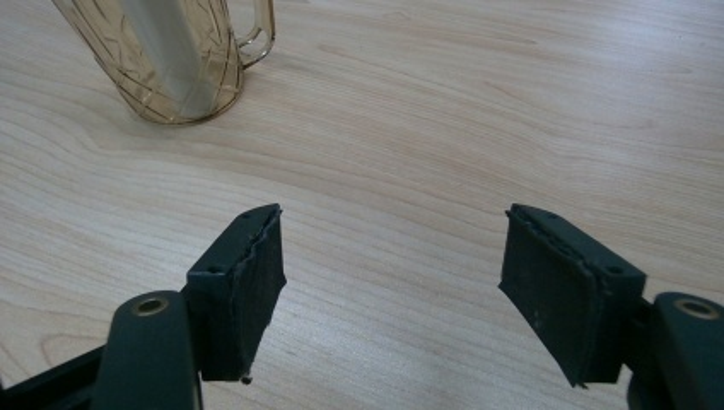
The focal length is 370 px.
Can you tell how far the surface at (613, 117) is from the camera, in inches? 8.5
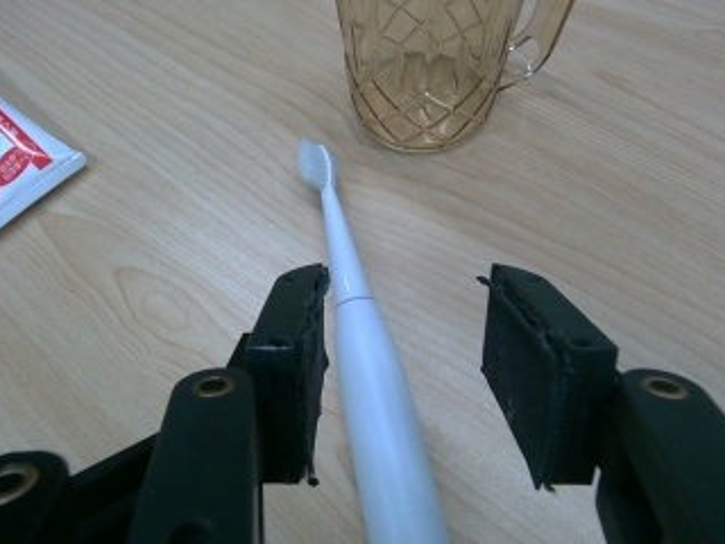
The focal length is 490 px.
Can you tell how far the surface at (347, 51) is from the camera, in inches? 8.0
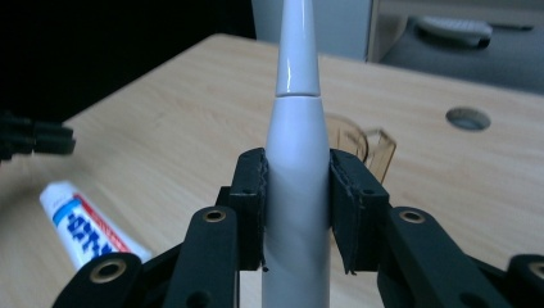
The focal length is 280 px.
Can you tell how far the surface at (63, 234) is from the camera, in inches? 10.9
